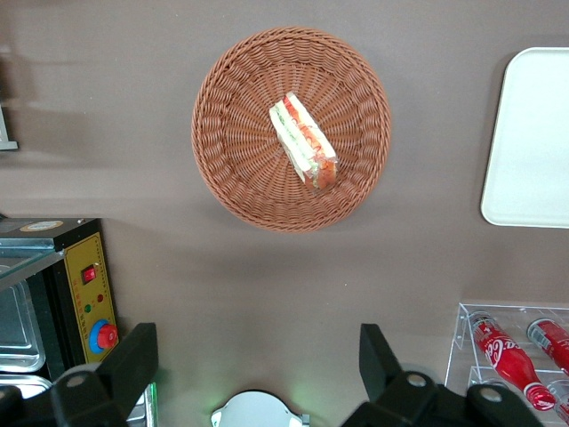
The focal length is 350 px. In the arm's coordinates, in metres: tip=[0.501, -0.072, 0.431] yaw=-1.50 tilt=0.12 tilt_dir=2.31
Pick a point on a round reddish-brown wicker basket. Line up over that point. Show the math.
Round reddish-brown wicker basket: pixel (245, 168)
Where the gripper would land: (302, 189)
Gap right in the image ≈ -0.092 m
Gap up in the image ≈ 0.035 m
Image right, in the arm's axes = (cos(yaw), sin(yaw)) = (cos(-1.50), sin(-1.50)) = (0.071, -0.997)
Image up, in the arm's axes = (-sin(yaw), cos(yaw)) = (0.997, 0.071)
Move = gap right × image right + gap up × image up = -0.092 × (0.071, -0.997) + 0.035 × (0.997, 0.071) = (0.028, 0.094) m
New position = tip + move = (0.501, -0.072) + (0.028, 0.094) = (0.529, 0.022) m
Length of the move = √(0.028² + 0.094²) = 0.098 m
Lined up already (within 0.02 m)? 0.098 ≥ 0.02, so no
